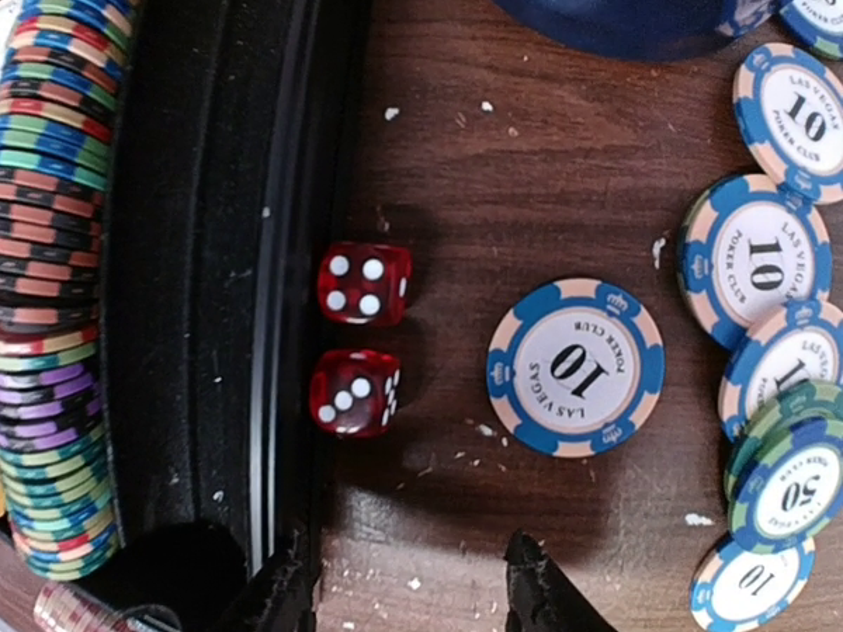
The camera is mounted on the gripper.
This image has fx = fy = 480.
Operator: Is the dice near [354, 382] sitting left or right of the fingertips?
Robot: Left.
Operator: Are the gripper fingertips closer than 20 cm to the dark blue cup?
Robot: Yes.
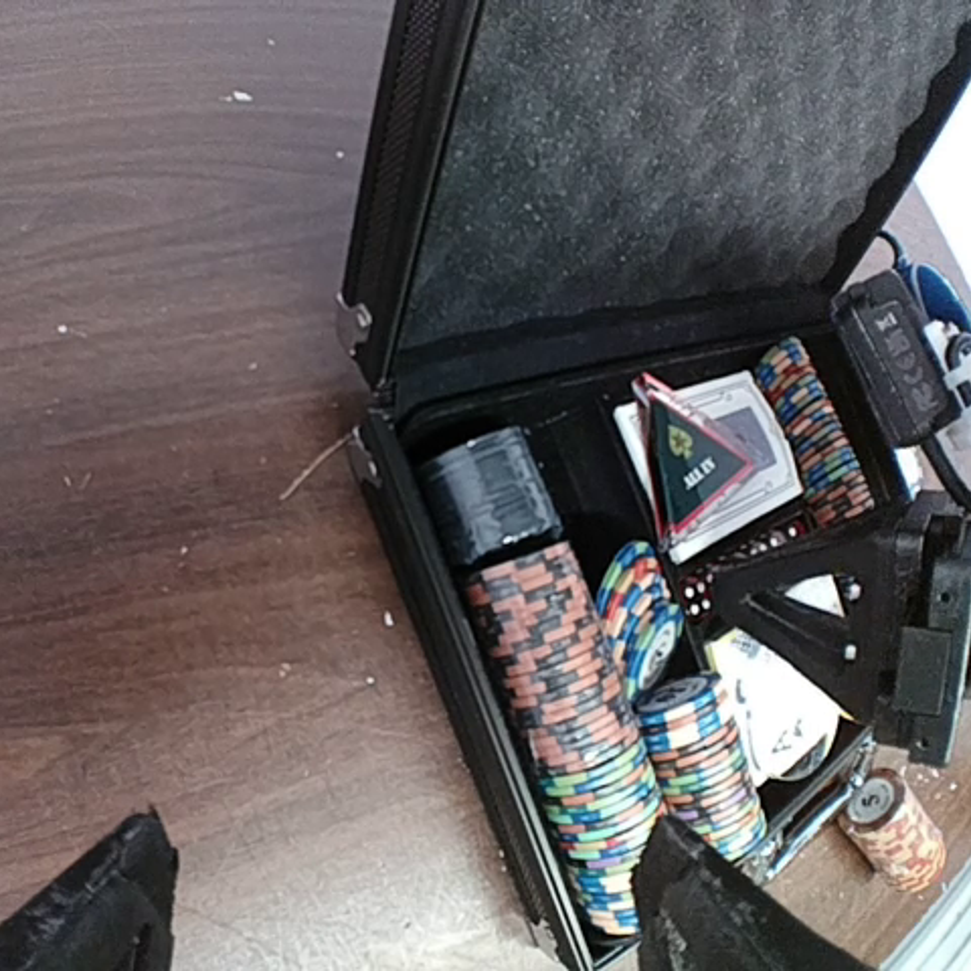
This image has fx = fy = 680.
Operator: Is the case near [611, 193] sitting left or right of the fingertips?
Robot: Right.
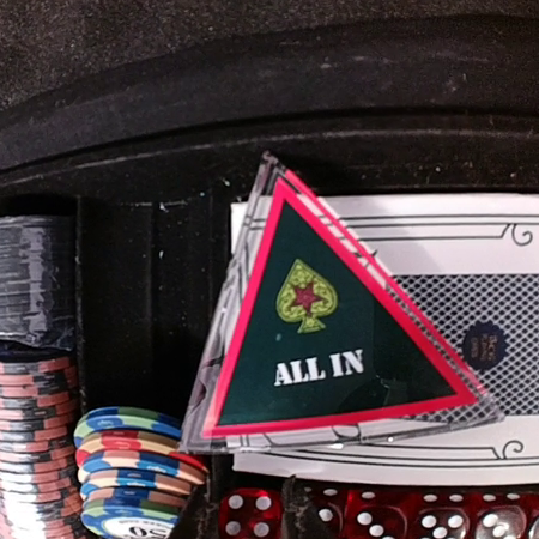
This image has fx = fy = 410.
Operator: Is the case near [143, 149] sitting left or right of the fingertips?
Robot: Left.
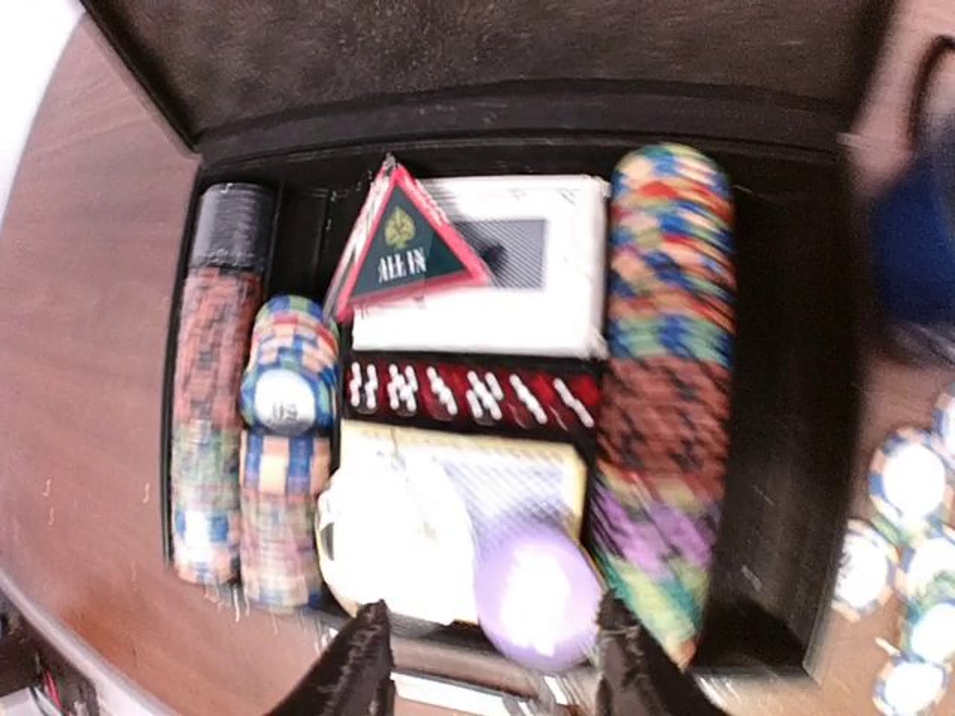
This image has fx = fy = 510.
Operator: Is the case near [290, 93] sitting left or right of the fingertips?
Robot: Left.
